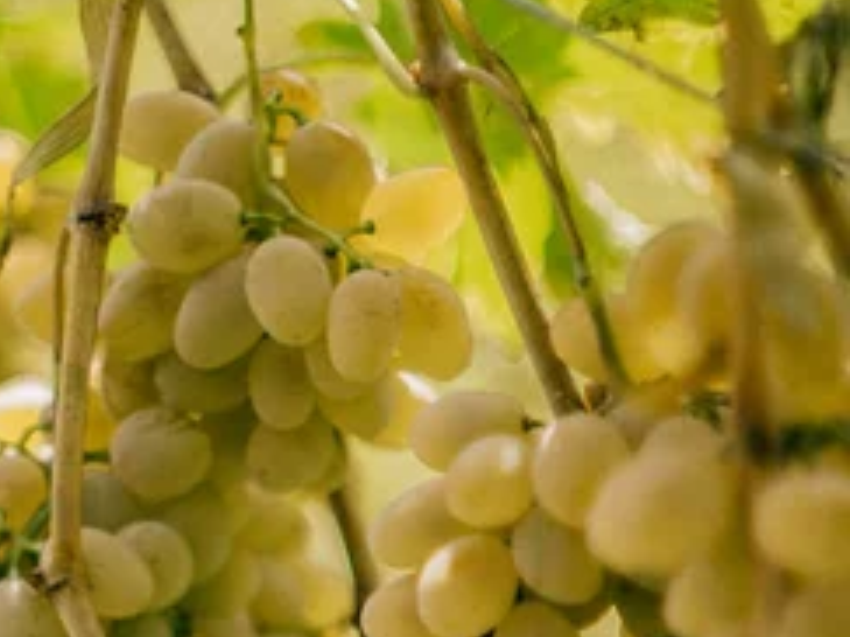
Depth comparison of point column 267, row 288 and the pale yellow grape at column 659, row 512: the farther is point column 267, row 288.
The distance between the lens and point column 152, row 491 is 64.3 cm.
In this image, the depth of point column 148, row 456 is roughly 64.0 cm.
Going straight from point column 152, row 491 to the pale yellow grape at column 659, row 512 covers 20.5 cm.
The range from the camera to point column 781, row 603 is 44.9 cm.
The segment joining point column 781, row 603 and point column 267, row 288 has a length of 17.7 cm.
